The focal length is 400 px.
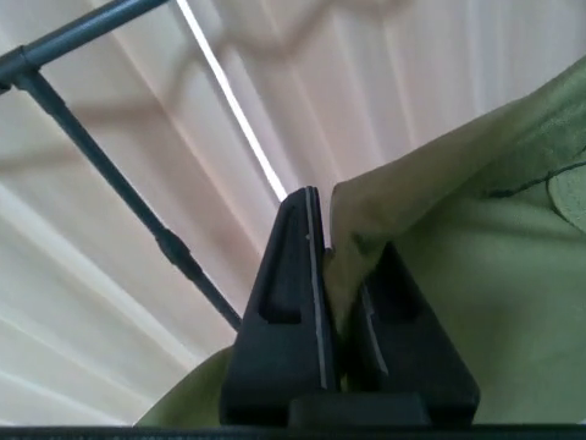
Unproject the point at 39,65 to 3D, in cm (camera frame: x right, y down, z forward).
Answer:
(-25.3, -15.4, 40.0)

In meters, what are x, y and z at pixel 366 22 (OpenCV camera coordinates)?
(0.114, -0.307, 0.624)

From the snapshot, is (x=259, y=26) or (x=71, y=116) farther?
(x=259, y=26)

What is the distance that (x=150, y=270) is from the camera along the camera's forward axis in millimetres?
850

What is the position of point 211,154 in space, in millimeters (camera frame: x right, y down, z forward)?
(-146, -118, 722)

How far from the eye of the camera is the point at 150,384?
44.28 inches

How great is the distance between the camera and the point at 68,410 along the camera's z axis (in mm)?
1146

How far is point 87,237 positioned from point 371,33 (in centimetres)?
61.0

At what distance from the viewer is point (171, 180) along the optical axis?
724mm

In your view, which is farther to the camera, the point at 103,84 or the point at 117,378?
the point at 117,378

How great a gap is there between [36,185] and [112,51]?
0.254 meters

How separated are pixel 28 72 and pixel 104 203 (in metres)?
0.366

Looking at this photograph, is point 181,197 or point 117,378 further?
point 117,378

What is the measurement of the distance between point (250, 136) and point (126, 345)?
0.672m

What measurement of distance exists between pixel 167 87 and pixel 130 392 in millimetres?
888

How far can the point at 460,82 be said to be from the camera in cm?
69.8

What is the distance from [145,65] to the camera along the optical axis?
0.609 m

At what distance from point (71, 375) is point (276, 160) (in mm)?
803

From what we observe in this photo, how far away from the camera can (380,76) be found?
0.683 meters

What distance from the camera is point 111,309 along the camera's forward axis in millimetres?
930

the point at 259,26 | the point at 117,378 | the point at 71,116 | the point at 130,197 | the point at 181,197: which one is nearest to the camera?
the point at 71,116

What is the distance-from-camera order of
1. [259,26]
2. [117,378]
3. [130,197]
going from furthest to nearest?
[117,378] > [259,26] > [130,197]

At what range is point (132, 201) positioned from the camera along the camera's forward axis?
52.3cm
